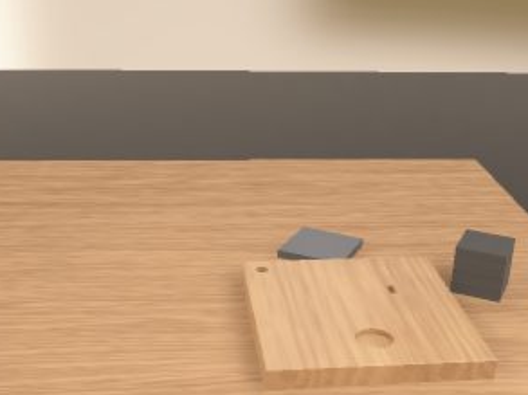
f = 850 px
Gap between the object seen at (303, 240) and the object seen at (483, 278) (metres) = 0.071
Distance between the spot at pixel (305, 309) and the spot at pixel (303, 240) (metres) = 0.109
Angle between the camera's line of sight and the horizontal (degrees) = 21
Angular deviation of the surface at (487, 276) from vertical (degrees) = 0
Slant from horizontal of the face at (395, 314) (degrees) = 0
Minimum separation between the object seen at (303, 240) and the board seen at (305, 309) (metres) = 0.006
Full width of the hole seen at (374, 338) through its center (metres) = 0.021
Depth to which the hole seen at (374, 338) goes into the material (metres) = 0.004
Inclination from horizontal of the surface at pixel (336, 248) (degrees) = 0
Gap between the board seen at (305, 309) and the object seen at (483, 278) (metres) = 0.008
